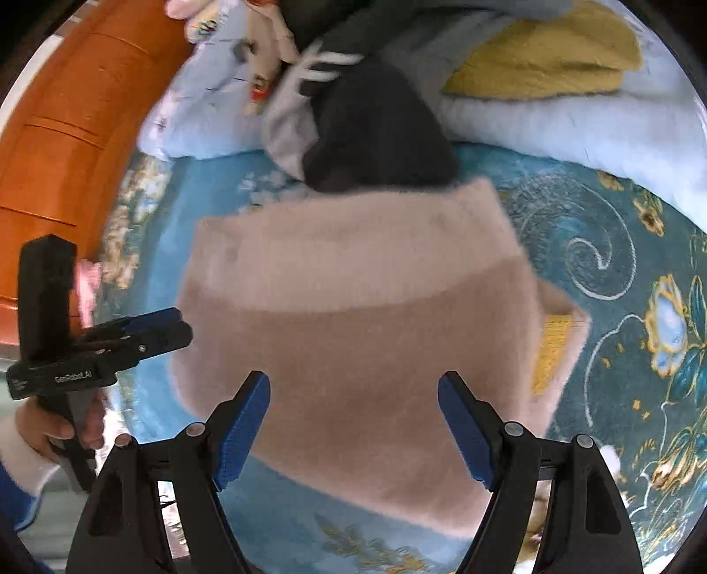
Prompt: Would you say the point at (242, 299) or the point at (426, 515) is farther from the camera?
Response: point at (242, 299)

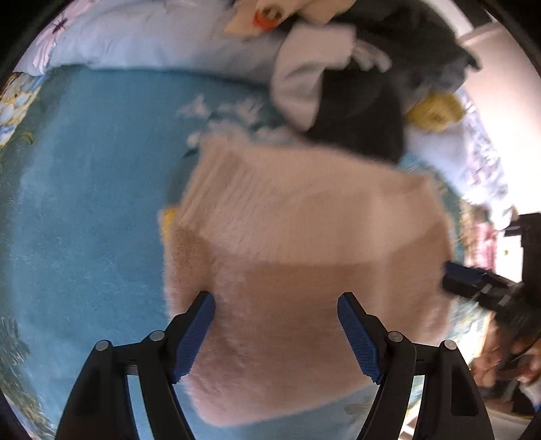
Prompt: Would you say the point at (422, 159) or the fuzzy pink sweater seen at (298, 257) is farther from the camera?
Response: point at (422, 159)

